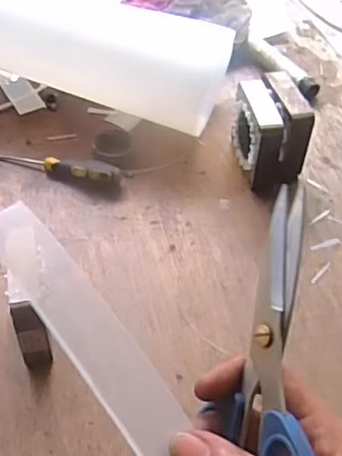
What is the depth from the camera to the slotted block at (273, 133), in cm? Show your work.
Edge pixels: (279, 72), (265, 196)
Actual size across the line of sight ≈ 11.4 cm
Size in the image = √((279 − 265)² + (196 − 72)²) = 125 px
Focal length ≈ 580 px
Distance from the camera = focal length × actual size ÷ size in the image = 580 × 11.4 ÷ 125 = 52.9 cm
